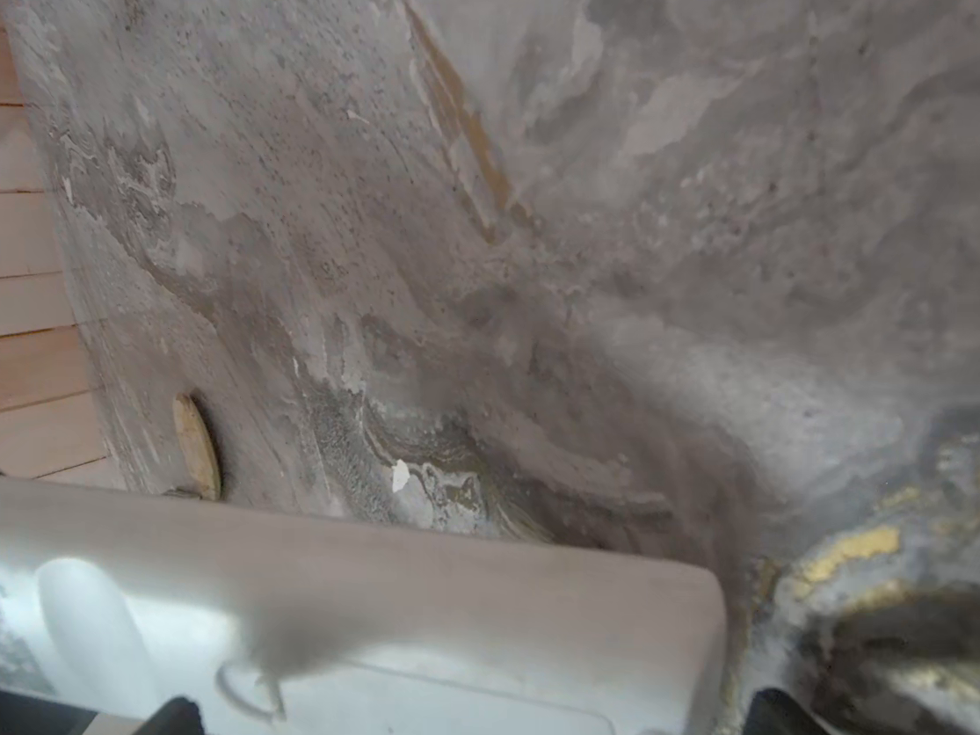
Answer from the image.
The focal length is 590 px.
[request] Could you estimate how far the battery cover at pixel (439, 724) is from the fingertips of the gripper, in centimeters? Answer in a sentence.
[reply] Measured from the fingertips, the battery cover at pixel (439, 724) is 0.4cm away.
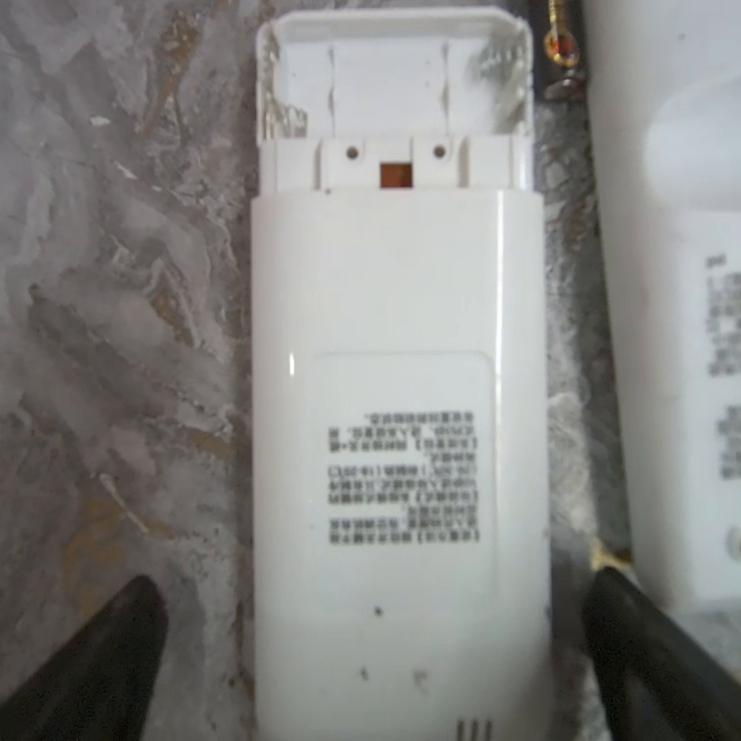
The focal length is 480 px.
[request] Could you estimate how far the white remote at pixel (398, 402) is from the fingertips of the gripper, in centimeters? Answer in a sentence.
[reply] Measured from the fingertips, the white remote at pixel (398, 402) is 4.0cm away.
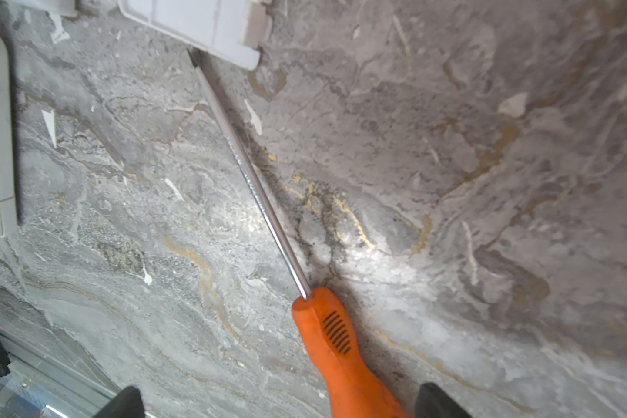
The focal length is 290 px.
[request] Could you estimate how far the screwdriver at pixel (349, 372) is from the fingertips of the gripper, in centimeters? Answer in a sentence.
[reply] Measured from the fingertips, the screwdriver at pixel (349, 372) is 3.8cm away.
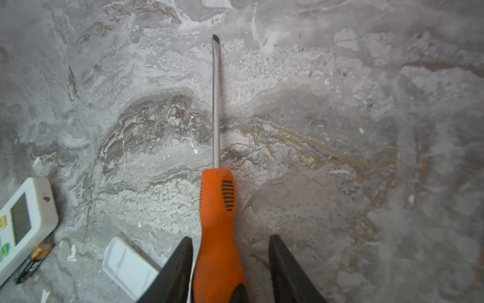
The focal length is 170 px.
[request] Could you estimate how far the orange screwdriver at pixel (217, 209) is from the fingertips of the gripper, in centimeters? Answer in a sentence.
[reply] Measured from the fingertips, the orange screwdriver at pixel (217, 209) is 2.1cm away.
